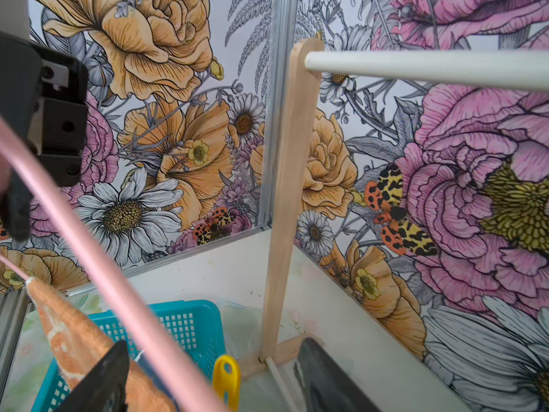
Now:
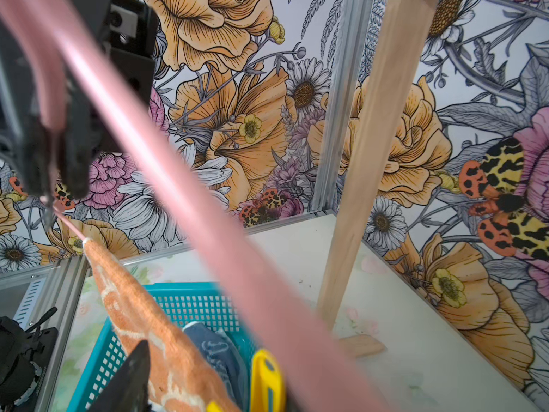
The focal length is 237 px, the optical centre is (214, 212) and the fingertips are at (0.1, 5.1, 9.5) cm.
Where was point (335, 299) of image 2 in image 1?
[277, 305]
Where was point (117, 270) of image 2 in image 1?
[66, 308]
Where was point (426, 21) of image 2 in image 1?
[316, 86]
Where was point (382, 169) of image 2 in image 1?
[300, 193]
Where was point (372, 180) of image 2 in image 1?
[294, 202]
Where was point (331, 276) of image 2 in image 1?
[271, 285]
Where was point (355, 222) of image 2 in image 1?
[285, 236]
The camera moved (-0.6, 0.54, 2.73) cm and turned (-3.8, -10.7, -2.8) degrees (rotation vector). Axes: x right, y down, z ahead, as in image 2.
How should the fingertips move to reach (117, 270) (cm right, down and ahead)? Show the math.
In image 1: (66, 308)
Lens distortion: small
With the camera's turn undone = (66, 308) rotated by (3.8, 10.7, 2.8) degrees = (121, 277)
Disparity in y = 277 − 270 = 7 px, too small to triangulate
Estimated depth ≈ 14.7 cm
Right of the camera ≈ -6.0 cm
Down from the camera ≈ 3.3 cm
From the fingertips = (right, down, depth) − fingertips = (-6.0, 3.3, 14.7) − (0.1, 5.1, 9.5) = (-6.1, -1.8, 5.2) cm
Between the fingers? no
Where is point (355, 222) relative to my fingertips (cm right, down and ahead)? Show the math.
In image 1: (285, 236)
Lens distortion: small
With the camera's turn undone = (285, 236) rotated by (3.8, 10.7, 2.8) degrees = (335, 226)
Disparity in x = 335 − 355 = -20 px
Pixels from centre = 335 − 214 = 121 px
Depth = (focal length × move right − pixels from centre × move ahead) ÷ disparity = (237 × (-0.6) − 121 × 2.73) ÷ (-20) = (-142.2 − 330.33) ÷ (-20) = -472.53 ÷ (-20) = 23.6 cm
Right of the camera = (x − centre x) × depth ÷ focal length = (355 − 214) × 23.6 ÷ 237 = 14.0 cm
Down from the camera = (y − centre y) × depth ÷ focal length = (222 − 212) × 23.6 ÷ 237 = 1.0 cm
From the fingertips = (right, down, depth) − fingertips = (14.0, 1.0, 23.6) − (0.1, 5.1, 9.5) = (13.9, -4.1, 14.1) cm
Between the fingers? no
